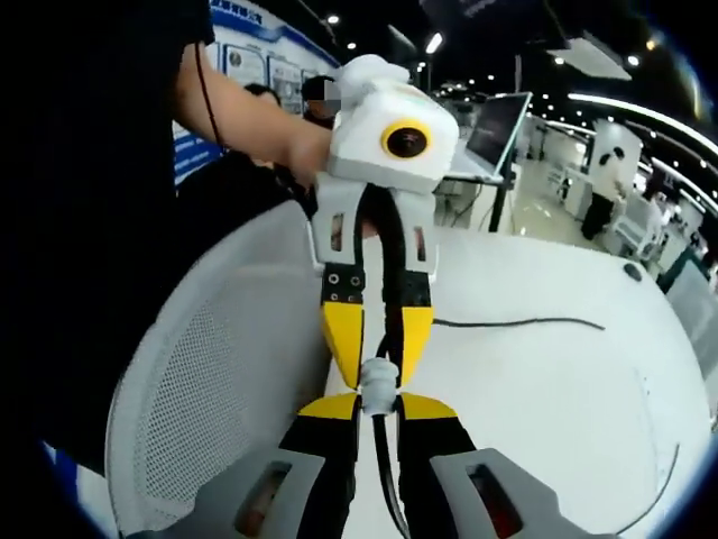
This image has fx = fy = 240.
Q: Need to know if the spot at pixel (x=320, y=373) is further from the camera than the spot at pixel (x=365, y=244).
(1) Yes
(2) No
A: 2
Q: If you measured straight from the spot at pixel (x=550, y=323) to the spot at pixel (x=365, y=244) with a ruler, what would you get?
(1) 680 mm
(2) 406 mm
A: 2
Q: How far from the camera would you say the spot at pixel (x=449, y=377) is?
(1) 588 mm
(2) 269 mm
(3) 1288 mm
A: 2
